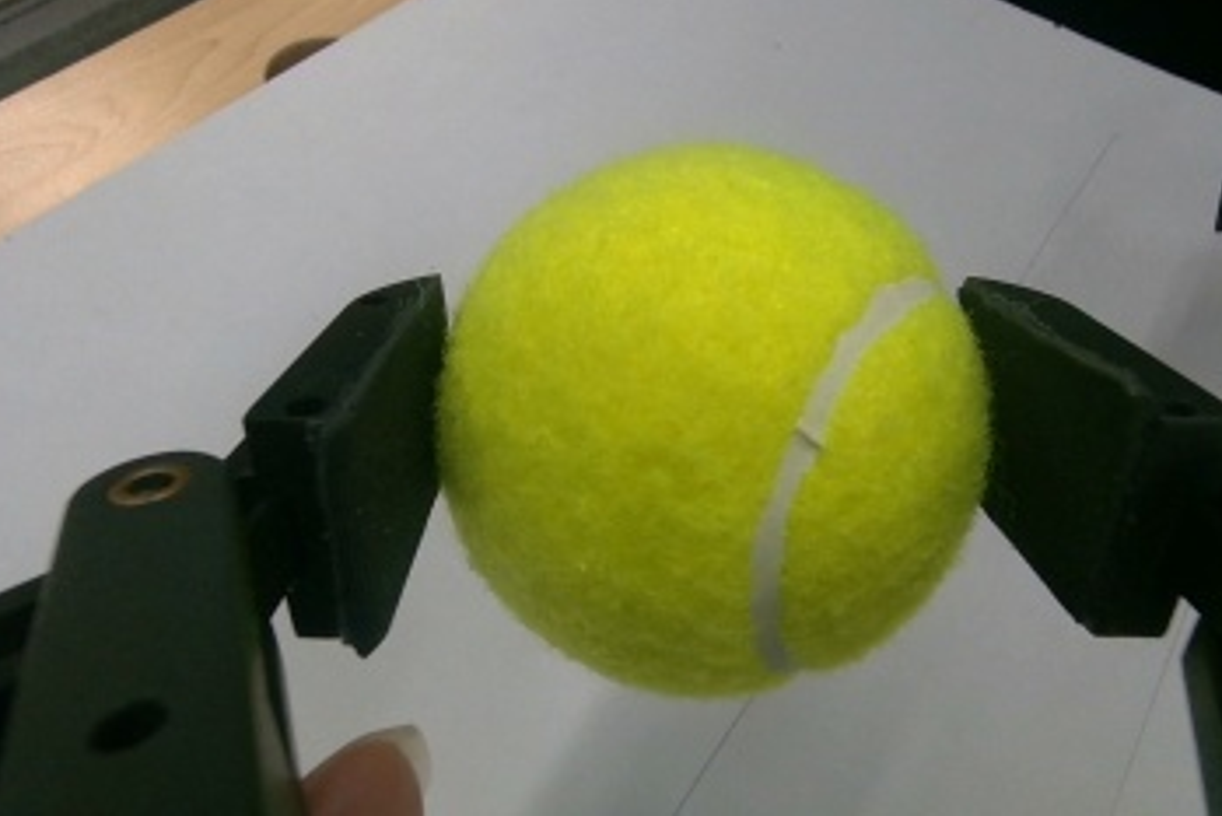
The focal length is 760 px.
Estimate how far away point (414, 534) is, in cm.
9.5
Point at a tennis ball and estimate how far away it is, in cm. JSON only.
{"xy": [716, 379], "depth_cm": 7.7}
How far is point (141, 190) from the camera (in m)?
0.285
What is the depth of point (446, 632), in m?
0.209
